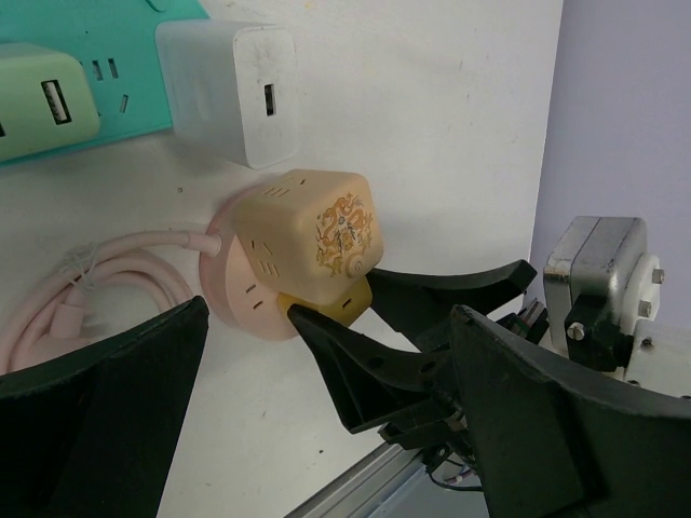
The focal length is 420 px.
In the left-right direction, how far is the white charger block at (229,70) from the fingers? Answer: left by 38 millimeters
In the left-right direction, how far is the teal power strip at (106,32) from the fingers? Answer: left by 90 millimeters
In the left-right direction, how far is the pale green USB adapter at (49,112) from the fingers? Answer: left by 82 millimeters
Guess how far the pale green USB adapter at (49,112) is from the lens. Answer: 124 millimeters
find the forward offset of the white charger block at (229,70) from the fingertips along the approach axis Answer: 73 millimeters
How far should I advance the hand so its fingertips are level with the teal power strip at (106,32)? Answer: 94 millimeters
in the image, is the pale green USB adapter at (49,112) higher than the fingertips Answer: yes
